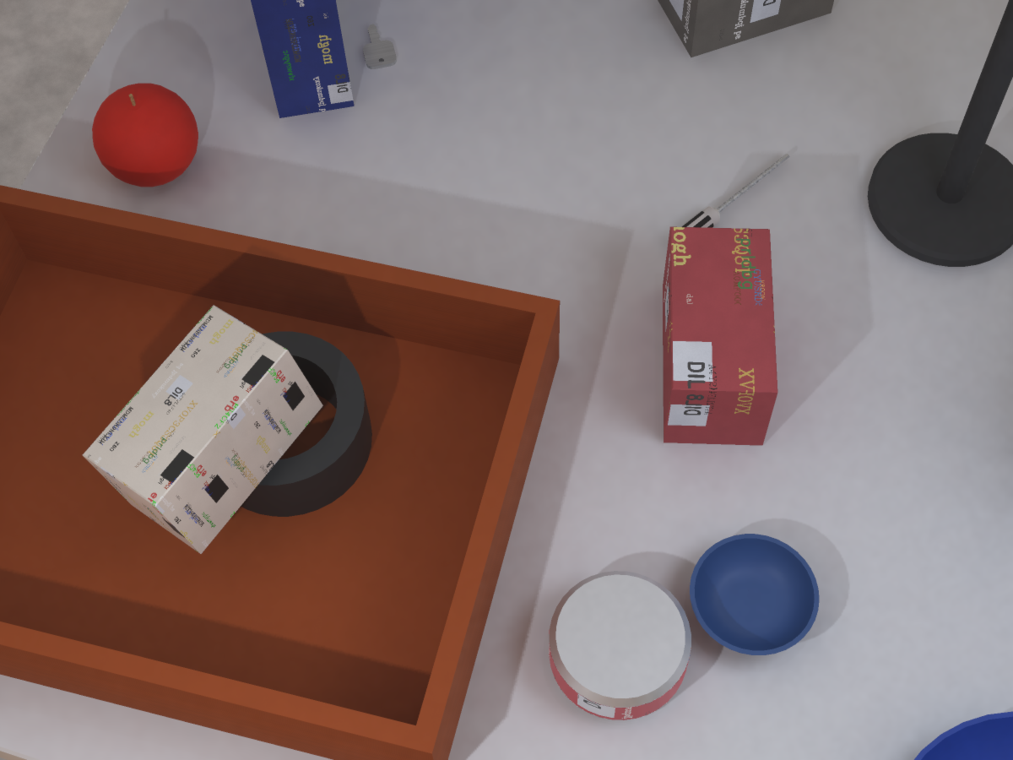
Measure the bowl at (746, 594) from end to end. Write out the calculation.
True size ≈ 7.8 cm
Endpoints: (690, 594), (818, 594)
Size in pixels = 818 - 690 = 128 px
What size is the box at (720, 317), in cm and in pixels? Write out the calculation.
True size ≈ 14.1 cm
Endpoints: (720, 228), (720, 443)
Size in pixels = 443 - 228 = 215 px
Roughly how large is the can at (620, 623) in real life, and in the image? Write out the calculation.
True size ≈ 8.8 cm
Endpoints: (620, 571), (620, 719)
Size in pixels = 719 - 571 = 148 px
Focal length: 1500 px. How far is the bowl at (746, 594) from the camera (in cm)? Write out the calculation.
Depth = focal length × true size / size in pixels = 1500 × 7.8 / 128 = 91.4 cm
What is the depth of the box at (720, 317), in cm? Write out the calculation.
Depth = focal length × true size / size in pixels = 1500 × 14.1 / 215 = 98.4 cm
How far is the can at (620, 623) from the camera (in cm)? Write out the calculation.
Depth = focal length × true size / size in pixels = 1500 × 8.8 / 148 = 89.2 cm
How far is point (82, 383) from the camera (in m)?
1.02
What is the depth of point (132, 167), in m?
1.06
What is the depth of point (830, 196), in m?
1.08
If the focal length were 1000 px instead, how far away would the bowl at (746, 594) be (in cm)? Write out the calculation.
Depth = focal length × true size / size in pixels = 1000 × 7.8 / 128 = 60.9 cm
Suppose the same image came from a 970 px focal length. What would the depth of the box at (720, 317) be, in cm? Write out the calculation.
Depth = focal length × true size / size in pixels = 970 × 14.1 / 215 = 63.6 cm
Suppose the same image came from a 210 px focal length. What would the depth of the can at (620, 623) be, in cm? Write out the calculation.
Depth = focal length × true size / size in pixels = 210 × 8.8 / 148 = 12.5 cm
